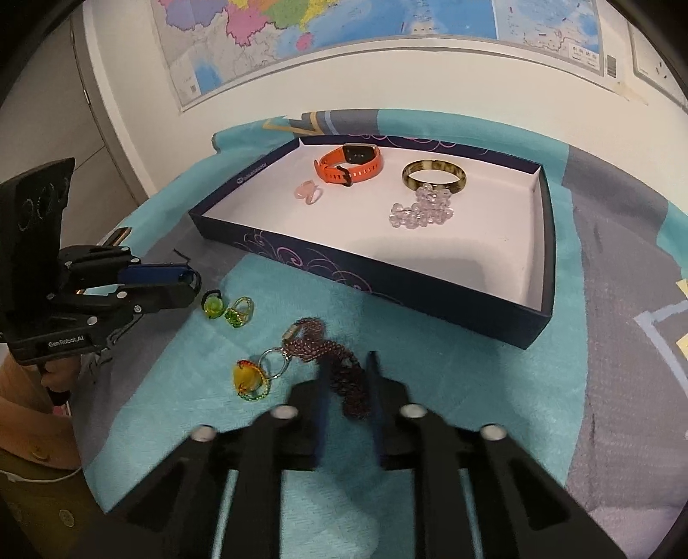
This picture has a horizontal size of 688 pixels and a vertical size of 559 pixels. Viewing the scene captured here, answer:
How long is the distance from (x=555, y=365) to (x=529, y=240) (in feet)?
0.33

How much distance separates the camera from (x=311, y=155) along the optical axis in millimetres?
310

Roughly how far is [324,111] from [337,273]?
34.0 cm

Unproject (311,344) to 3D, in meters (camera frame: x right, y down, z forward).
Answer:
(-0.018, 0.025, 0.138)

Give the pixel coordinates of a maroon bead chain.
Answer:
(339,366)

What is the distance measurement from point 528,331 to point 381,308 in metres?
0.08

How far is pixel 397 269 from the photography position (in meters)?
0.12

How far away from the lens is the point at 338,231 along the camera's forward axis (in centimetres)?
19.8

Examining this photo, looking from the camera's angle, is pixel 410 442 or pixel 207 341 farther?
pixel 207 341

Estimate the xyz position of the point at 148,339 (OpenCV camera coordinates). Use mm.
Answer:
(-161, 34, 169)

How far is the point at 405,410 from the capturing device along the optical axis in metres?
0.08

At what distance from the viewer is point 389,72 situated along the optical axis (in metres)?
0.25

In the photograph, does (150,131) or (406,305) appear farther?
(150,131)

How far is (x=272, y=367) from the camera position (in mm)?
138

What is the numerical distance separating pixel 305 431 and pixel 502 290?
5.29 inches

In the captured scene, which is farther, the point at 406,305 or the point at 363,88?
the point at 363,88

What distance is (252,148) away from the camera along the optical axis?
0.44 meters

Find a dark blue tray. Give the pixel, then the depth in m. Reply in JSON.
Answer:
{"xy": [430, 296], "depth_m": 0.126}

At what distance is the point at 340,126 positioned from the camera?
339mm
